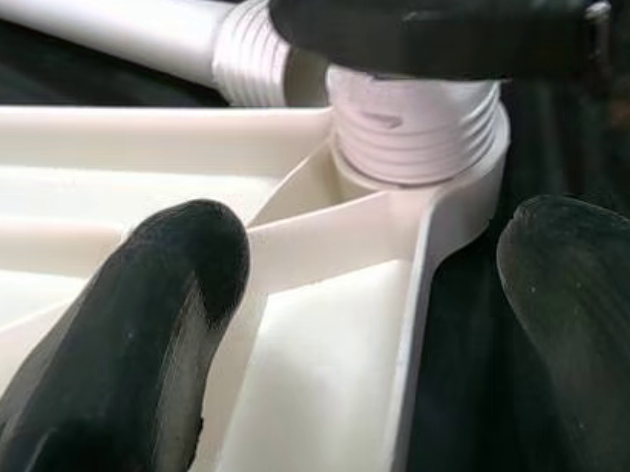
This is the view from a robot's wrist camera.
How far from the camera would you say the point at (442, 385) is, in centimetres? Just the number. 18.9
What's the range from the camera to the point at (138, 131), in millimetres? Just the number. 230
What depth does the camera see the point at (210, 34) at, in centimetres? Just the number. 25.3
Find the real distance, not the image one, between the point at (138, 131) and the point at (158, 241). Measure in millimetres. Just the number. 161
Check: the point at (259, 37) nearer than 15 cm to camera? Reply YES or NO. NO.
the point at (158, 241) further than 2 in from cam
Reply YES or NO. YES.
